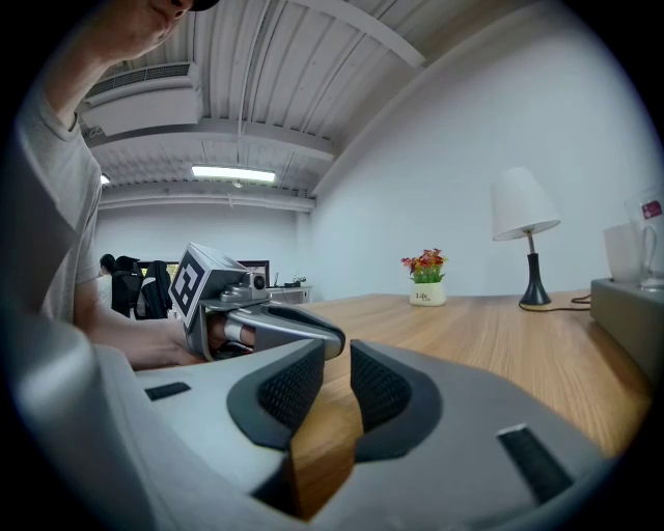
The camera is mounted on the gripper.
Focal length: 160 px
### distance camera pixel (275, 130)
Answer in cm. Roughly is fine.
The camera is 168 centimetres from pixel (275, 130).

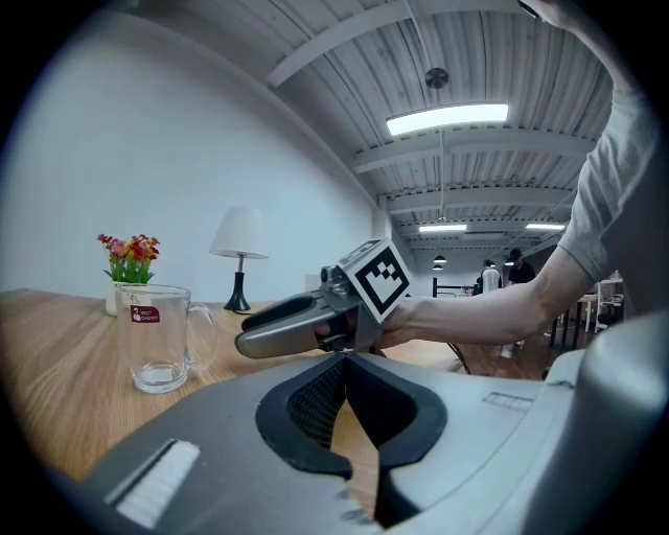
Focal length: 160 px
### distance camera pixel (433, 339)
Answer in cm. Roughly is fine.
The camera is 17 centimetres from pixel (433, 339).

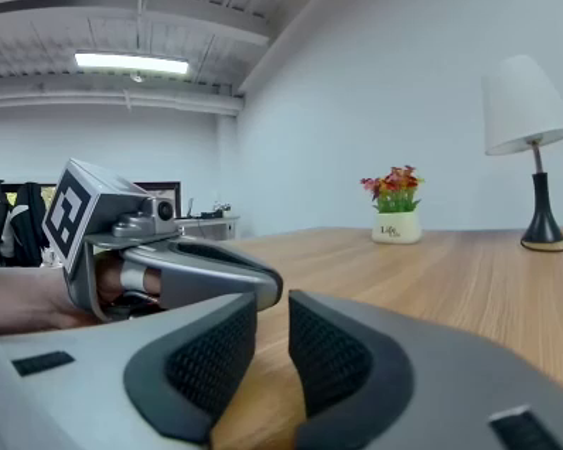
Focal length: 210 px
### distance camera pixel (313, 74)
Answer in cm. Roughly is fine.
The camera is 156 centimetres from pixel (313, 74).

